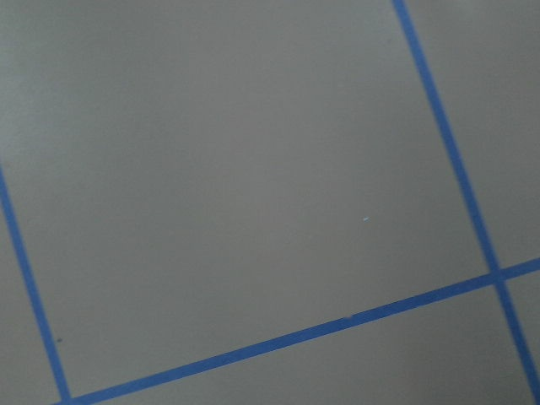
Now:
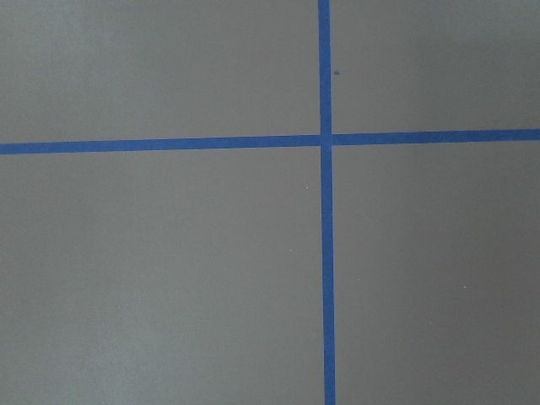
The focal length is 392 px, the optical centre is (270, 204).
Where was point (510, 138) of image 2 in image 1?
[275, 348]
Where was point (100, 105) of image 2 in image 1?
out of view
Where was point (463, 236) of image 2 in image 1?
out of view
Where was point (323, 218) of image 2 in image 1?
out of view
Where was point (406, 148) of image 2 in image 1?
[180, 379]
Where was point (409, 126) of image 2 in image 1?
[178, 358]
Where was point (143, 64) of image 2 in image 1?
out of view
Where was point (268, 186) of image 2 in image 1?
out of view
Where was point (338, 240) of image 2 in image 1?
out of view
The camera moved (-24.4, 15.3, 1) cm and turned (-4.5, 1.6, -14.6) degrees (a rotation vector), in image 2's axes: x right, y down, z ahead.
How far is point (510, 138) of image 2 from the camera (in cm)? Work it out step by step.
Match in image 1: (275, 348)
Lens distortion: small
Corrected for the turn = (275, 348) rotated by (4.5, -1.6, 14.6) degrees = (232, 310)
Parallax in x = 232 - 510 = -278 px
Pixels from centre = 232 - 270 = -38 px
Depth = (focal length × move right - pixels from centre × move ahead) / parallax = (392 × (-24.4) - (-38) × 1) / (-278) = (-9564.8 - (-38)) / (-278) = -9526.8 / (-278) = 34.3 cm
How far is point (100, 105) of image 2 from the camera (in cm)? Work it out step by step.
Match in image 1: out of view, so can't triangulate
Depth ≈ 36.2 cm
